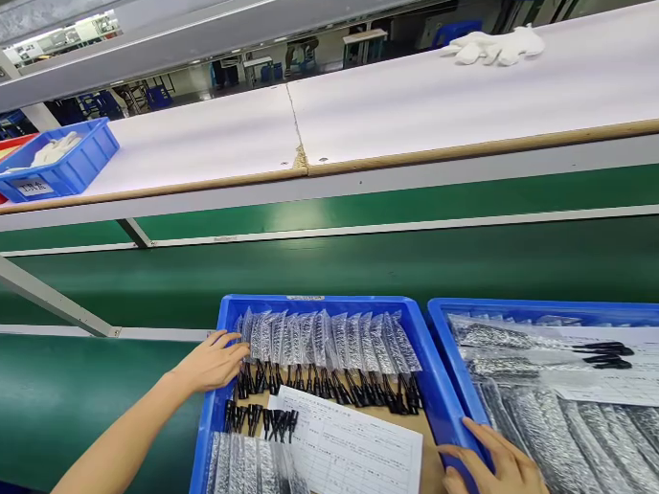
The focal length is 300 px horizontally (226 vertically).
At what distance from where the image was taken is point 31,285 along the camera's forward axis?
43.0 cm

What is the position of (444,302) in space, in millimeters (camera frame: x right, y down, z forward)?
(188, 134, 690)

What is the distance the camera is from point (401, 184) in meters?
0.37

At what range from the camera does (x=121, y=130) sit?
43.6 centimetres

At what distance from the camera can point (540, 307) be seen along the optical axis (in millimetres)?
743

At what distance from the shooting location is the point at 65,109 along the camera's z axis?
465.8 cm

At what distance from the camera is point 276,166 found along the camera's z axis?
1.081ft

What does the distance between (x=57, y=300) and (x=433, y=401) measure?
746 mm

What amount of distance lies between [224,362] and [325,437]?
0.735 feet

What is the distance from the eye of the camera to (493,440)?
495 mm

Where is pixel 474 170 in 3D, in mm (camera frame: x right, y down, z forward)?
(131, -102, 389)

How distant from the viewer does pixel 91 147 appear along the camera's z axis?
1.068ft

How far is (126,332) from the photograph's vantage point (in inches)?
28.01

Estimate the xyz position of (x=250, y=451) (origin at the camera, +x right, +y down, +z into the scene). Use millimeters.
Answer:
(-115, 423, 464)
